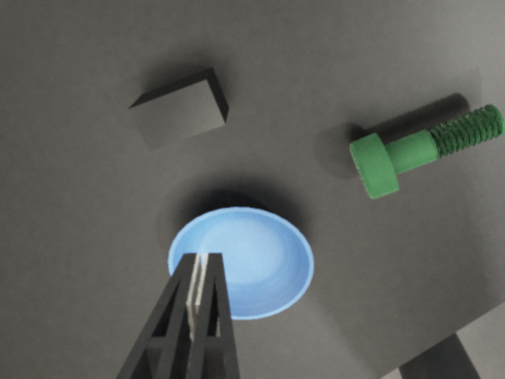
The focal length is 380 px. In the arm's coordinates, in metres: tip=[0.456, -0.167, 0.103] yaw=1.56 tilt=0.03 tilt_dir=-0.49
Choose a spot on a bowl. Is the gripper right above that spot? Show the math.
Bowl: pixel (251, 258)
Spot straight below the gripper: (237, 95)
Offset right in the image ≈ 0.005 m
Offset up in the image ≈ -0.126 m
Image right, in the arm's axes = (cos(yaw), sin(yaw)) = (cos(1.56), sin(1.56)) = (0.011, 1.000)
Image up, in the arm's axes = (-sin(yaw), cos(yaw)) = (-1.000, 0.011)
Move = offset right * image right + offset up * image up = 0.005 * (0.011, 1.000) + (-0.126) * (-1.000, 0.011) = (0.126, 0.004) m
Target = tip + move = (0.456, -0.167) + (0.126, 0.004) = (0.582, -0.163) m
Distance to move = sqrt(0.126^2 + 0.004^2) = 0.126 m
Lined up (within 0.02 m)? 0.126 >= 0.02, so no
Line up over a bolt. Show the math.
Bolt: pixel (421, 148)
Spot straight below the gripper: (237, 95)
Offset right in the image ≈ 0.107 m
Offset up in the image ≈ -0.025 m
Image right, in the arm's axes = (cos(yaw), sin(yaw)) = (cos(1.56), sin(1.56)) = (0.011, 1.000)
Image up, in the arm's axes = (-sin(yaw), cos(yaw)) = (-1.000, 0.011)
Move = offset right * image right + offset up * image up = 0.107 * (0.011, 1.000) + (-0.025) * (-1.000, 0.011) = (0.026, 0.107) m
Target = tip + move = (0.456, -0.167) + (0.026, 0.107) = (0.482, -0.060) m
Distance to move = sqrt(0.026^2 + 0.107^2) = 0.110 m
Lined up to begin with (within 0.02 m)? 0.110 >= 0.02, so no
